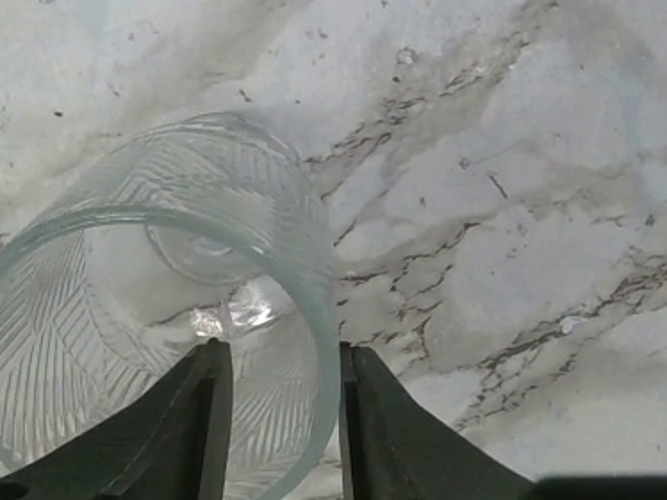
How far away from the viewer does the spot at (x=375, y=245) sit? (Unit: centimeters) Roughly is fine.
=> around 24 centimeters
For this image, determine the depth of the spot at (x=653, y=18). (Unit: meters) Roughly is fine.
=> around 0.23 meters
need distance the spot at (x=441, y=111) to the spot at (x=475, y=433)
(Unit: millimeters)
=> around 116 millimeters
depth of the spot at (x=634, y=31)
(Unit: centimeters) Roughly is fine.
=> around 23 centimeters
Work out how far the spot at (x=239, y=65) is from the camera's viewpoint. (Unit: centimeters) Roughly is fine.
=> around 22 centimeters
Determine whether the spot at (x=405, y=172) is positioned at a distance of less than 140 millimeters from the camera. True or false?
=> false
